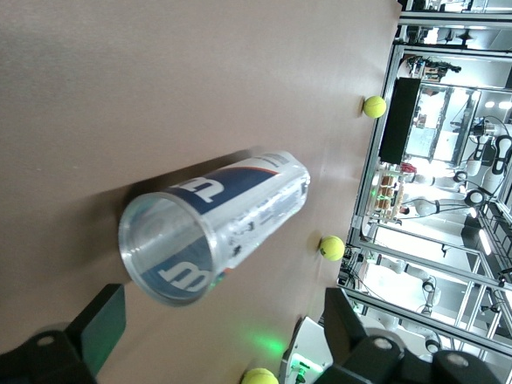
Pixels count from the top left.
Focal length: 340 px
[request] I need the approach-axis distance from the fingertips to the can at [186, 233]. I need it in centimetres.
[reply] roughly 6.4 centimetres
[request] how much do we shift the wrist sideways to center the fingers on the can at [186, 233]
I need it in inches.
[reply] left by 1.2 inches
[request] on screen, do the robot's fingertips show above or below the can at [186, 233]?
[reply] below
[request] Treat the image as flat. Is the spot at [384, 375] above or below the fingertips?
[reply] below
